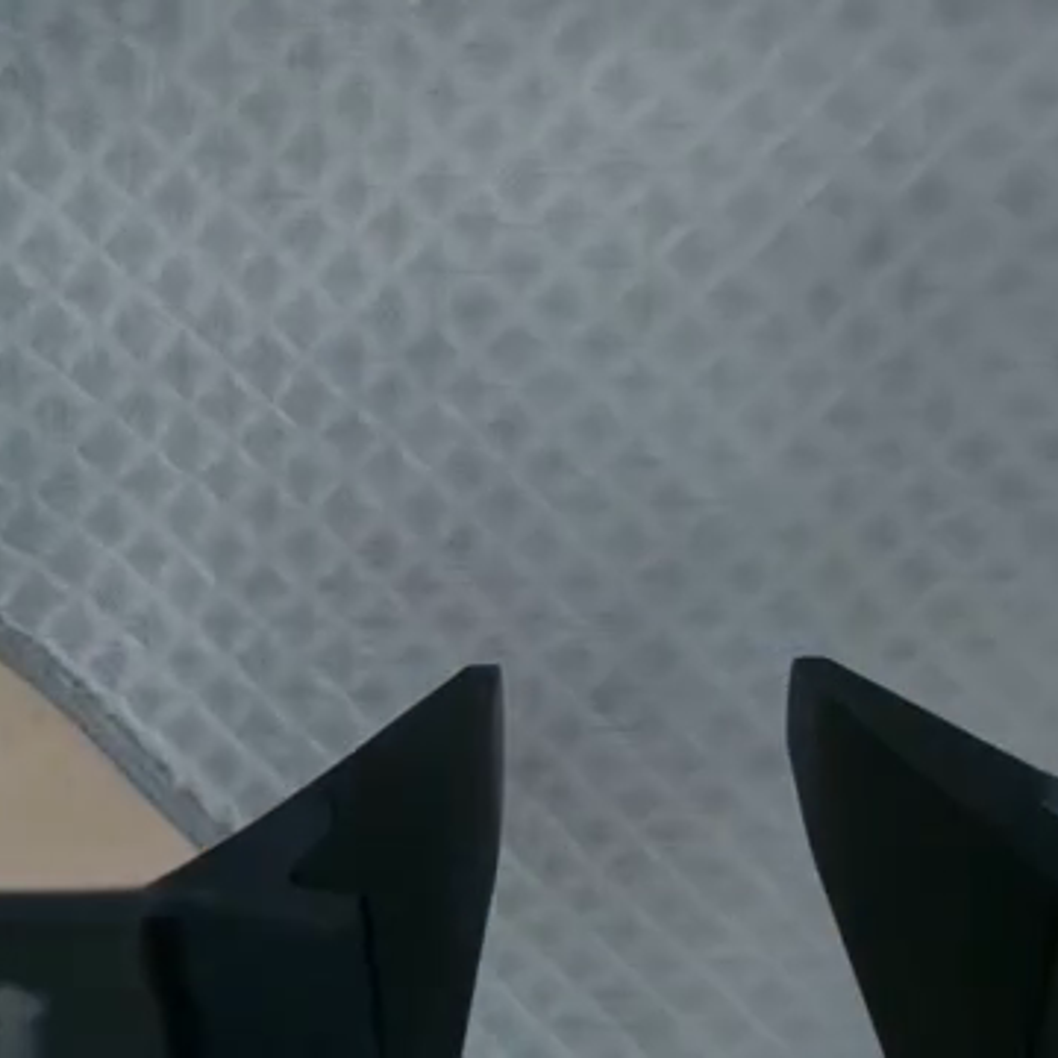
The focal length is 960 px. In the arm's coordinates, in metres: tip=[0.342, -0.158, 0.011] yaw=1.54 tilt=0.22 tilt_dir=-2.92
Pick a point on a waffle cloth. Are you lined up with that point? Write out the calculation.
Waffle cloth: at (633, 348)
Going straight down, the gripper lands at: (636, 667)
Error right in the image: about 0.000 m
Error up in the image: about 0.041 m
Image right, in the arm's axes = (cos(yaw), sin(yaw)) = (cos(1.54), sin(1.54)) = (0.031, 1.000)
Image up, in the arm's axes = (-sin(yaw), cos(yaw)) = (-1.000, 0.031)
Move = error right * image right + error up * image up = 0.000 * (0.031, 1.000) + 0.041 * (-1.000, 0.031) = (-0.041, 0.001) m
Target = tip + move = (0.342, -0.158) + (-0.041, 0.001) = (0.301, -0.157) m
Distance to move = sqrt((-0.041)^2 + 0.001^2) = 0.041 m
Lined up (within 0.02 m)? 0.041 >= 0.02, so no
